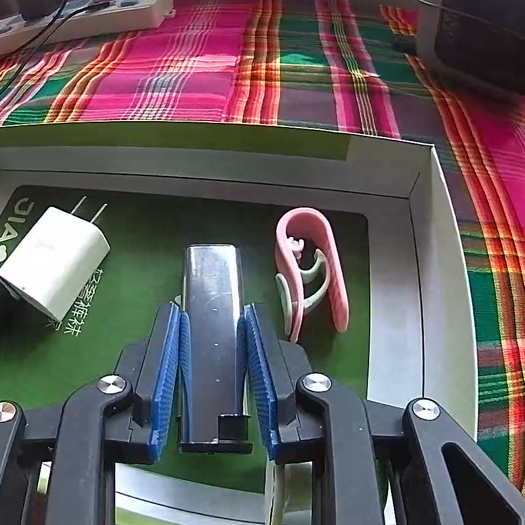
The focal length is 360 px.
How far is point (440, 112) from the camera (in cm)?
20.0
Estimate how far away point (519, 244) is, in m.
0.135
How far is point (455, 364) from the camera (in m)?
0.088
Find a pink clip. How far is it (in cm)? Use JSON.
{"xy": [304, 223], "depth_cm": 13.4}
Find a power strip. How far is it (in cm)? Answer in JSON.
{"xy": [140, 8], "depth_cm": 29.5}
